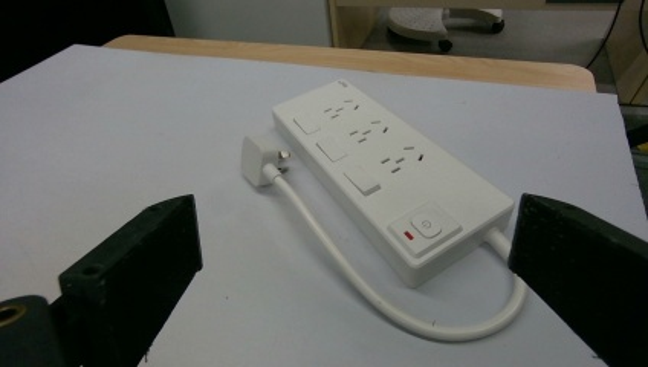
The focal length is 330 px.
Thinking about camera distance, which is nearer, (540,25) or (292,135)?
(292,135)

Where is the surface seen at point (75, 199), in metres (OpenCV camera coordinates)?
(-0.229, 0.015, 0.305)

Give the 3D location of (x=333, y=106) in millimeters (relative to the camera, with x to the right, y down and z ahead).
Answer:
(10, -73, 316)

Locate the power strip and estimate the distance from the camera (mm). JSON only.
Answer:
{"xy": [382, 164], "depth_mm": 254}

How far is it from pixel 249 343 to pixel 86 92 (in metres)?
0.45

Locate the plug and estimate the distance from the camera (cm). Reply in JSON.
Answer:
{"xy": [259, 159], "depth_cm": 26.7}

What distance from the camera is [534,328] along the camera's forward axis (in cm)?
18.3

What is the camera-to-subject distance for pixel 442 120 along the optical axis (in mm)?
321

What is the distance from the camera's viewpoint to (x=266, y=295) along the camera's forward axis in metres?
0.22

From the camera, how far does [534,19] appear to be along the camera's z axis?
73.68 inches

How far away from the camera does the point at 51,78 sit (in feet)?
1.67

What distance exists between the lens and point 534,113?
1.018 feet

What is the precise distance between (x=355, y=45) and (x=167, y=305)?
1833mm

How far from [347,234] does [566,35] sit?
6.758 ft

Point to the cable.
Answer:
(344, 268)

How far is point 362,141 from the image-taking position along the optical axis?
0.901 feet

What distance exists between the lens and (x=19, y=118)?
1.413ft

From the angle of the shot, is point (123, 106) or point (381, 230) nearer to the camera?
point (381, 230)

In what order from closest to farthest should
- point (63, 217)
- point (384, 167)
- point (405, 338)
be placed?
point (405, 338)
point (384, 167)
point (63, 217)

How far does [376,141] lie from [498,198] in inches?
3.95
